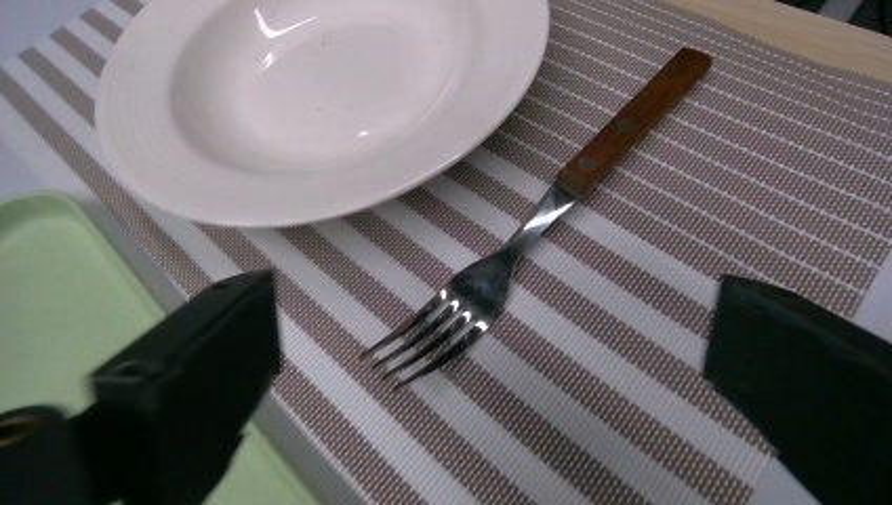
- Measuring sideways from the green tray at (78, 306), which edge of the frame, right or left, could a ruler reach only in the longest distance?
= right
- After turning this image 90 degrees to the left, is the brown wooden handle in the top or bottom half?
= top
